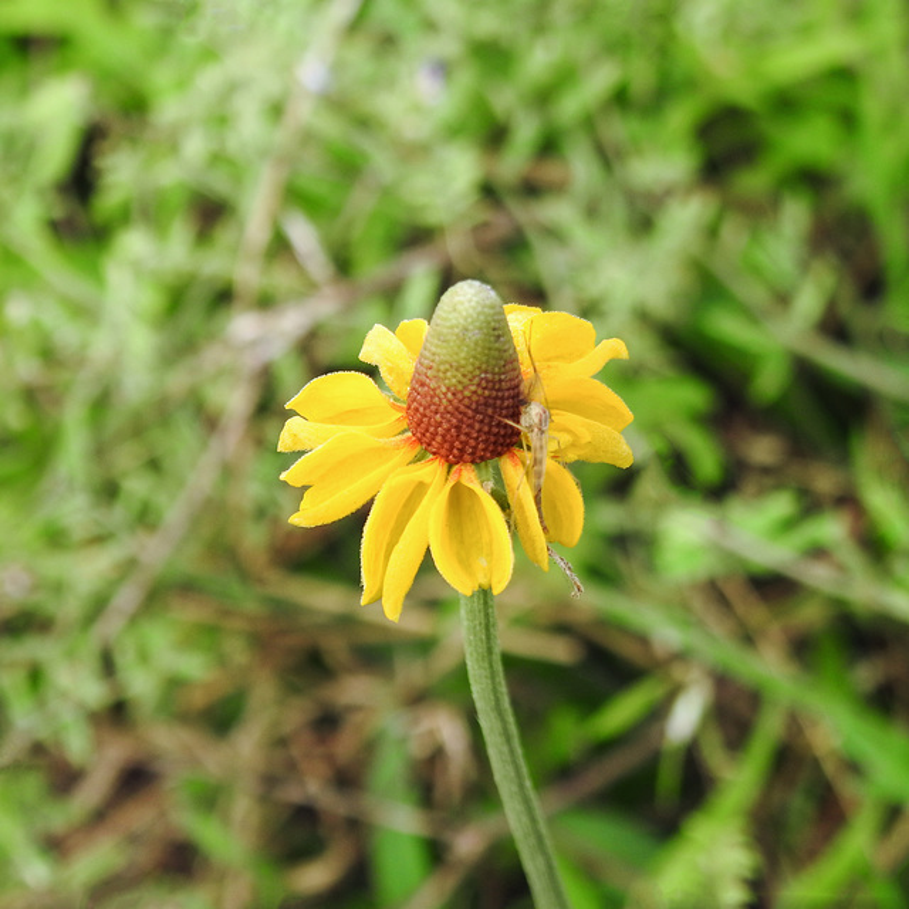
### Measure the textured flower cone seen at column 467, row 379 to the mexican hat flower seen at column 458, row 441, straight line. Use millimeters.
7 mm

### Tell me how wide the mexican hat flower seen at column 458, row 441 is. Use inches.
1.5 in

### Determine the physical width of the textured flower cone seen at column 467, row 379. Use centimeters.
1.1 cm

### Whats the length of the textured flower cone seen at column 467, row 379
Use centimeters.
1.9 cm

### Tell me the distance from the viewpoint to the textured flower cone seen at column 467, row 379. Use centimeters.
14.8 cm

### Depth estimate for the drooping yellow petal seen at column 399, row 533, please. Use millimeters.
157 mm

